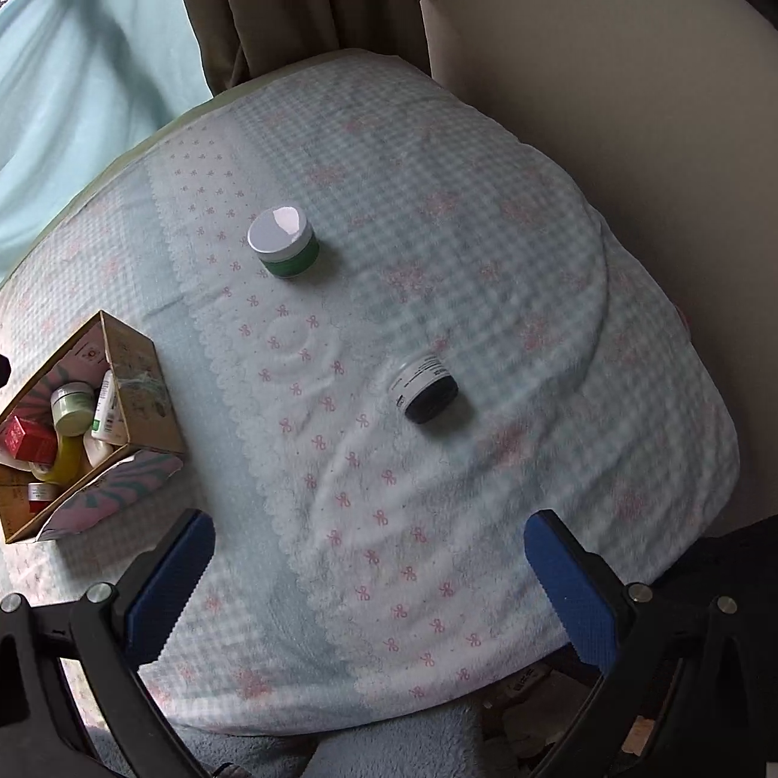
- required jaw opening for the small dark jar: 53 mm.
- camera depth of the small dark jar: 301 mm.
